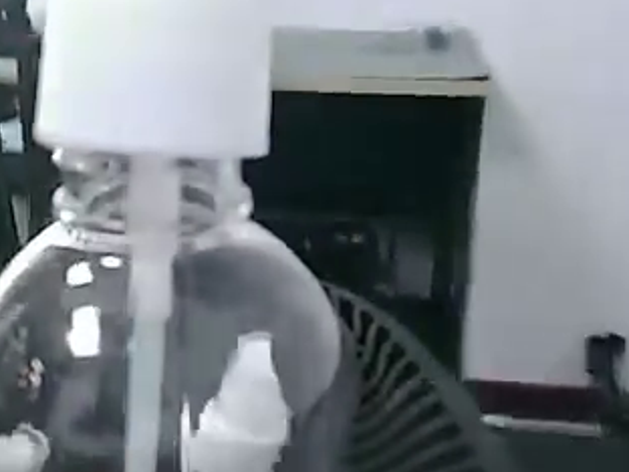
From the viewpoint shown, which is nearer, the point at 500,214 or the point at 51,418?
the point at 51,418

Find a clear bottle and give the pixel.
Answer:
(152,339)

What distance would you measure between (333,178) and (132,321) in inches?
75.55

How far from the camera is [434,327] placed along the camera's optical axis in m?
2.060

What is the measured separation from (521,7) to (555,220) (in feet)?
1.448

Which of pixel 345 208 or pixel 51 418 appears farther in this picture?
pixel 345 208

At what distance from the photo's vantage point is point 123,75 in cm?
9.0

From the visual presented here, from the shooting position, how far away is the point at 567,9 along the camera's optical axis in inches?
73.04

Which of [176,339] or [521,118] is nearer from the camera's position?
[176,339]

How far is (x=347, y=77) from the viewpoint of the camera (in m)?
1.829

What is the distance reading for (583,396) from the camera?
76.85 inches

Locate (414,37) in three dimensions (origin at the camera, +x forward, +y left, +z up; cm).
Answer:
(205.4, -22.4, 44.4)

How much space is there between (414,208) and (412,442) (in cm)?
190.1

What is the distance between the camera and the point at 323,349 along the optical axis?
4.20 inches

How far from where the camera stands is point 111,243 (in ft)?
0.315

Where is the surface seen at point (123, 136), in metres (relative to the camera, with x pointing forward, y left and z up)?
(0.091, 0.019, 0.010)

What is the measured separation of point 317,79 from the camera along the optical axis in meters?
1.803
